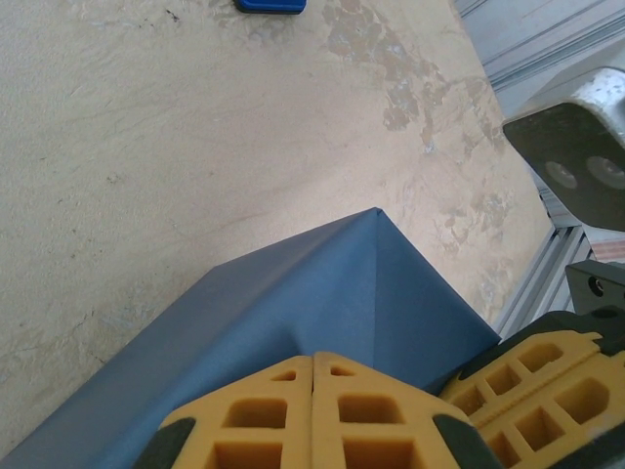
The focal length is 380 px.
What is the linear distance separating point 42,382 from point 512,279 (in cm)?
44.7

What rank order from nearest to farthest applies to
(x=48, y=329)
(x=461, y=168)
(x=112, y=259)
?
(x=48, y=329)
(x=112, y=259)
(x=461, y=168)

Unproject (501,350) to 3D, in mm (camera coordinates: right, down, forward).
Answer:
(60, 37, 117)

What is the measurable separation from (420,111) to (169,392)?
37.1cm

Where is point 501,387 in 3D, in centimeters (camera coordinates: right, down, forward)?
(5.6, 4.5, 11.0)

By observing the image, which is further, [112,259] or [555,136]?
[112,259]

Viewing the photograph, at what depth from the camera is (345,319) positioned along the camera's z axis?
0.355 ft

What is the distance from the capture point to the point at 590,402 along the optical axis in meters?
0.088

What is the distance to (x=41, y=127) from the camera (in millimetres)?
197

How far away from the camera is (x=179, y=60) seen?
0.246 metres

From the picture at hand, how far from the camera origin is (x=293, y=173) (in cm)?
28.4

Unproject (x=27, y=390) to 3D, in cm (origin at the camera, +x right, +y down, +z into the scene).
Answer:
(-13.2, 7.5, 17.8)

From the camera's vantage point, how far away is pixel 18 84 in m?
0.194

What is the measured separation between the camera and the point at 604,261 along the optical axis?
578 millimetres

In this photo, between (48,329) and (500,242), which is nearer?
(48,329)

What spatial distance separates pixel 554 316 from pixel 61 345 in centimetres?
21.3

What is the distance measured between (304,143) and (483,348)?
0.204 meters

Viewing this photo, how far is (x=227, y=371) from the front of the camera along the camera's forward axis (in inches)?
3.40

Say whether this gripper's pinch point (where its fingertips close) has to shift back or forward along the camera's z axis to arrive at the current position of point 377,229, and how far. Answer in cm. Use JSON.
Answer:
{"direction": "forward", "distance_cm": 3.0}

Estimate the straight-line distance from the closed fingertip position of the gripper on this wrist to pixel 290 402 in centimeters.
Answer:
2.5

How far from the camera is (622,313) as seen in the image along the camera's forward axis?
0.356 ft

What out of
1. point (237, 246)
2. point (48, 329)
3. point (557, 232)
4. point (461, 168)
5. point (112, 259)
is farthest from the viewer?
point (557, 232)

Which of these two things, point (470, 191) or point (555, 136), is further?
point (470, 191)

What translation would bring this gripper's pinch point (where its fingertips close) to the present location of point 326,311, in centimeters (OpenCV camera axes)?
(0.4, -1.3, 1.1)

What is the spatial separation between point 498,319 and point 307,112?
0.302 meters

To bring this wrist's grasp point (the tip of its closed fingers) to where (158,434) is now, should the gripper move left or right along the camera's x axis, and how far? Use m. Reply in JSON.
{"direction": "left", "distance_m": 0.025}

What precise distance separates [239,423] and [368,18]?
384 mm
